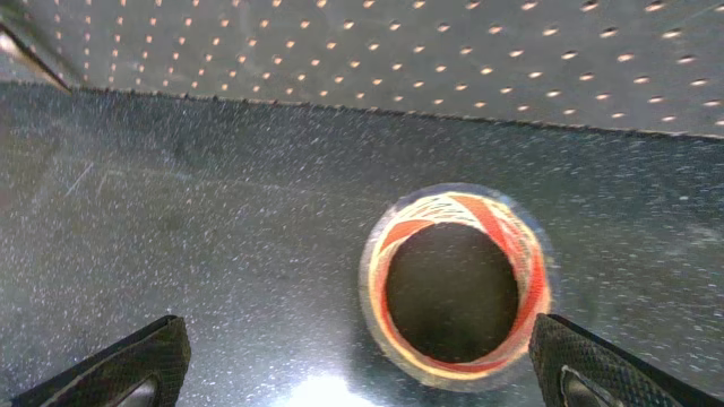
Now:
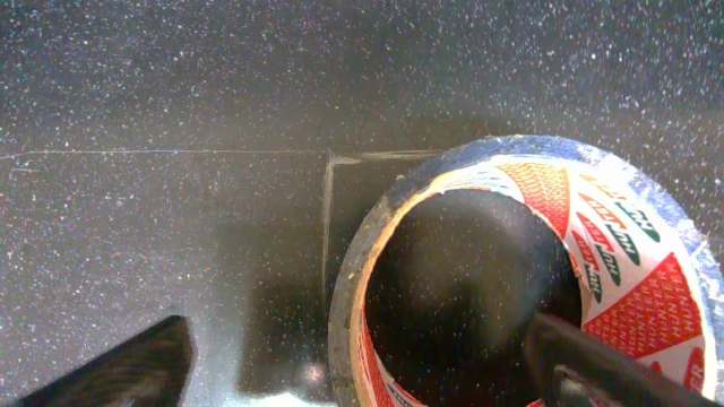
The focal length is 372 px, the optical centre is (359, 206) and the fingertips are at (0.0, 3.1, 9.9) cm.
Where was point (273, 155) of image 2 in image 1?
[356, 200]
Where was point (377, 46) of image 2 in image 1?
[425, 148]
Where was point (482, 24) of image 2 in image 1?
[489, 143]
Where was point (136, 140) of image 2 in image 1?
[283, 182]
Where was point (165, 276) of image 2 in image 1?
[283, 258]
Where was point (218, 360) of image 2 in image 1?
[304, 312]
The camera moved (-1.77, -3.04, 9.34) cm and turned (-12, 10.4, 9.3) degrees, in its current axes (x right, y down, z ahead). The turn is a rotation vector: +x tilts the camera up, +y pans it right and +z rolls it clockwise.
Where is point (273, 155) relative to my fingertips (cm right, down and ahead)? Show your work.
Same point in image 1: (356, 200)
Lens distortion: small
Corrected for the turn = (356, 200) rotated by (12, -10.4, -9.3) degrees = (279, 126)
Shift in y = 126 - 155 = -29 px
Pixels from centre = 126 - 206 = -80 px
Depth = (focal length * move down - pixels from centre * move ahead) / shift = (372 * (-3.04) - (-80) * 9.34) / (-29) = (-1130.88 - (-747.2)) / (-29) = -383.68 / (-29) = 13.2 cm
Right of the camera = (x - centre x) * depth / focal length = (273 - 359) * 13.2 / 372 = -3.1 cm
Down from the camera = (y - centre y) * depth / focal length = (155 - 206) * 13.2 / 372 = -1.8 cm
From the fingertips = (right, down, depth) - fingertips = (-3.1, -1.8, 13.2) - (0.0, 3.1, 9.9) = (-3.1, -4.9, 3.3) cm
Between the fingers? no
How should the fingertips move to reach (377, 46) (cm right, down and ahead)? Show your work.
Same point in image 1: (425, 148)
Lens distortion: small
Corrected for the turn = (425, 148) rotated by (12, -10.4, -9.3) degrees = (341, 61)
Shift in x = 341 - 377 = -36 px
Pixels from centre = 341 - 359 = -18 px
Depth = (focal length * move right - pixels from centre * move ahead) / shift = (372 * (-1.77) - (-18) * 9.34) / (-36) = (-658.44 - (-168.12)) / (-36) = -490.32 / (-36) = 13.6 cm
Right of the camera = (x - centre x) * depth / focal length = (377 - 359) * 13.6 / 372 = 0.7 cm
Down from the camera = (y - centre y) * depth / focal length = (46 - 206) * 13.6 / 372 = -5.8 cm
From the fingertips = (right, down, depth) - fingertips = (0.7, -5.8, 13.6) - (0.0, 3.1, 9.9) = (0.7, -8.9, 3.7) cm
Between the fingers? no
